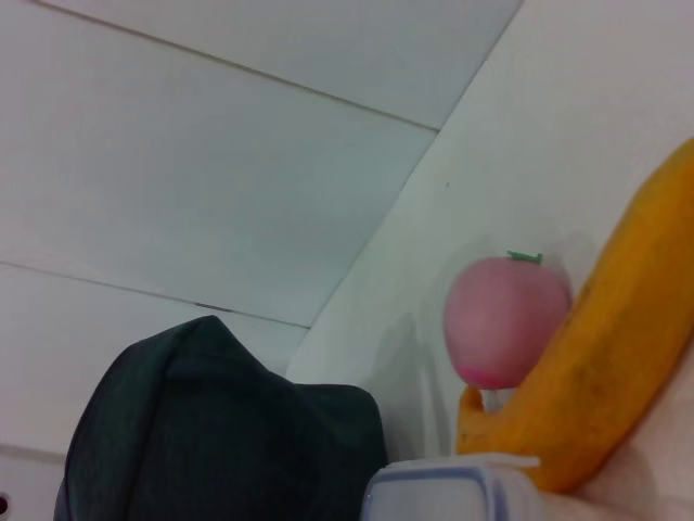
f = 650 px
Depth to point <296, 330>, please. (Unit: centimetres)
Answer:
81.2 cm.
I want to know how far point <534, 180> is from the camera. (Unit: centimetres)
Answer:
37.2 cm.
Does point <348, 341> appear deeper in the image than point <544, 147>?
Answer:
Yes.
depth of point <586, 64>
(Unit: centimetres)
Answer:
35.2 cm.
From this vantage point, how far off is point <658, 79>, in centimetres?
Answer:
29.0 cm.
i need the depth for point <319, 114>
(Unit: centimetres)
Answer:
52.8 cm.
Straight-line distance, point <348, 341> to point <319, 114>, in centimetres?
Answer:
23.4 cm.
